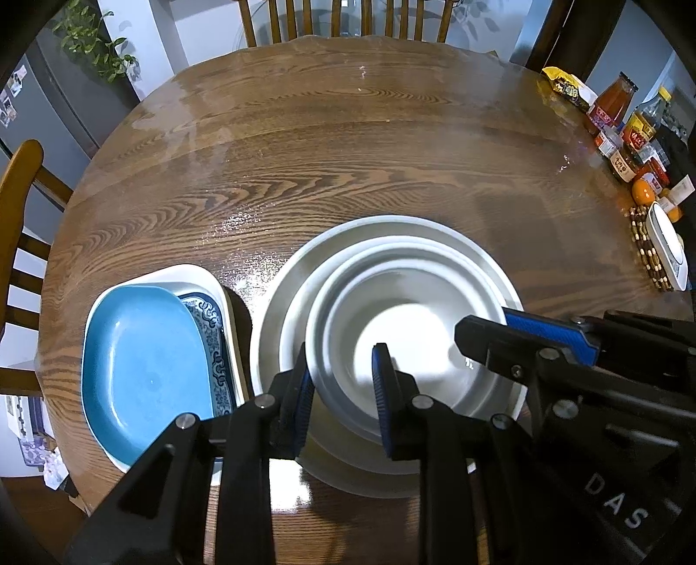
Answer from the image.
What distance is there between the blue-and-white patterned plate at <213, 330> and the white plate at <192, 273>? I need it in centimetres. Reply in plain English. Answer: Roughly 4.0 centimeters.
Find the distance between the blue-and-white patterned plate at <213, 330> and the camera. I need it in centimetres. Reply in plain English. Answer: That's 15.3 centimeters.
What is the direct line distance between the point at <263, 244> and the plain blue plate at <144, 370>? I need it in centimetres. Reply in plain English. Answer: Looks like 12.9 centimeters.
Which is more close to camera, the point at <263, 244> or the white plate at <192, 273>? Reply in plain English. Answer: The white plate at <192, 273> sits closer.
Which is further into the scene, the plain blue plate at <144, 370> or the point at <523, 357>? Reply in plain English. Answer: The plain blue plate at <144, 370> is farther.
Need the camera-distance difference: the point at <152, 228> minus the point at <414, 435>. I need it in centimetres. Reply in plain English. Answer: It's 12.5 centimeters farther away.
please estimate depth for the point at <480, 141>
I need it in centimetres. Reply in plain English. Answer: Roughly 23.9 centimeters from the viewpoint.
Estimate depth: the point at <279, 473>. I need it in centimetres. Reply in plain English. Answer: Somewhere near 13.4 centimeters.
